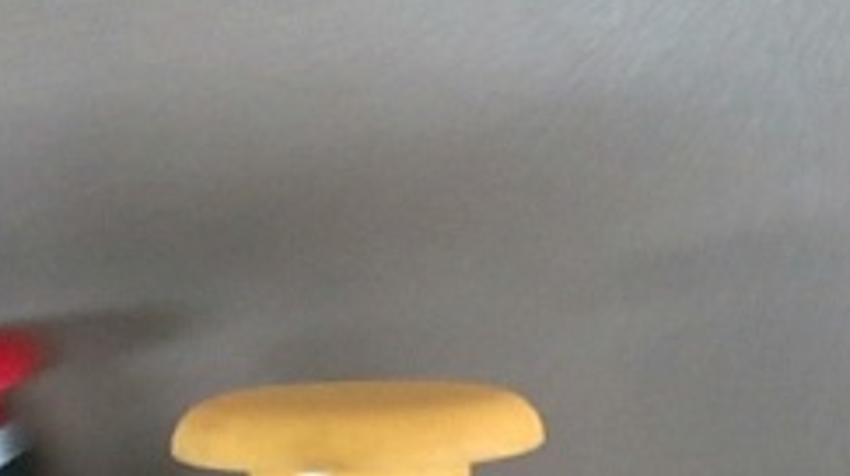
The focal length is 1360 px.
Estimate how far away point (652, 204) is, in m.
0.210
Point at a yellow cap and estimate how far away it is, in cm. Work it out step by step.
Location: (358, 428)
Opposite edges: (176, 461), (540, 446)
Size in pixels = √((540 − 176)² + (461 − 446)²) = 364 px
Physical size ≈ 3.8 cm
Depth = focal length × physical size / size in pixels = 1360 × 3.8 / 364 = 14.2 cm
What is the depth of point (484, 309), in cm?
21.4
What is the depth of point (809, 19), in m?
0.205
